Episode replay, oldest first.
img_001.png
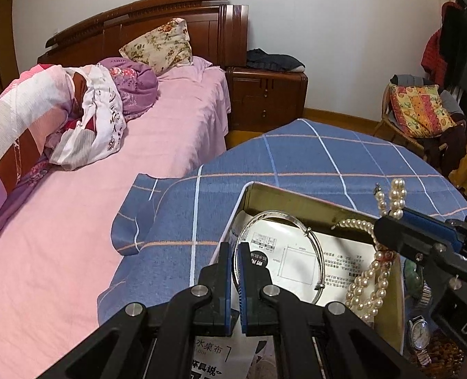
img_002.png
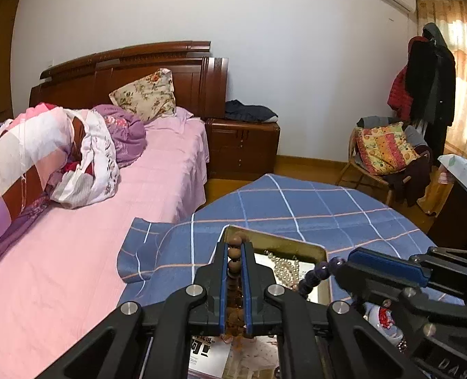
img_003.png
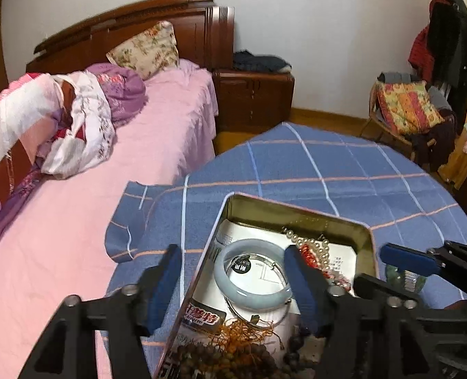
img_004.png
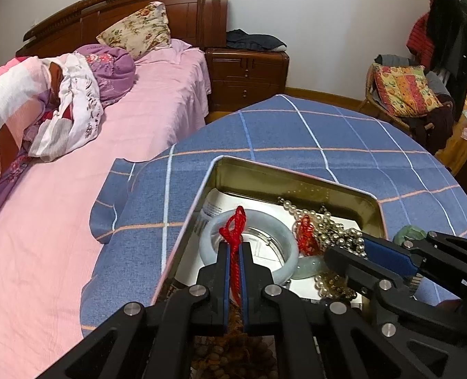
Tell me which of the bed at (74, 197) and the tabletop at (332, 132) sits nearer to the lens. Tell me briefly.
the tabletop
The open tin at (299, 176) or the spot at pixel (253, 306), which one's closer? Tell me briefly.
Should be the spot at pixel (253, 306).
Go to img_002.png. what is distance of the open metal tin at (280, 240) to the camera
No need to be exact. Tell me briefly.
Looks like 28 cm.
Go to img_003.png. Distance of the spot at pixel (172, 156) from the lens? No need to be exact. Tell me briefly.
58 cm from the camera.
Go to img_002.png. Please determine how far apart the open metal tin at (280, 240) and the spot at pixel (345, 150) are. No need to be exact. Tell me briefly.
Best guess: 208 cm.
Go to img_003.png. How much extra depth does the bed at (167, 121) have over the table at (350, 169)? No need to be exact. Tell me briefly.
Looks like 43 cm.
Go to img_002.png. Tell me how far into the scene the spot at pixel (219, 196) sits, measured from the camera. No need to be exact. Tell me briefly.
Maybe 143 cm.
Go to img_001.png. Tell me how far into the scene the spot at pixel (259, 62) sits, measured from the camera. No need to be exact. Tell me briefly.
126 cm or so.
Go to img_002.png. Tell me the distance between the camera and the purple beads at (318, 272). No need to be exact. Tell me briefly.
Approximately 13 cm.
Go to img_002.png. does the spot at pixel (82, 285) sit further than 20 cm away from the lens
yes
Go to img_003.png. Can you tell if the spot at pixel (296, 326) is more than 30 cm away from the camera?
no
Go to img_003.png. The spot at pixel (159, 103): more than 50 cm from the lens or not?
yes
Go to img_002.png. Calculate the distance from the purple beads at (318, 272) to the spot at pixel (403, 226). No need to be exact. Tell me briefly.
Best guess: 42 cm.
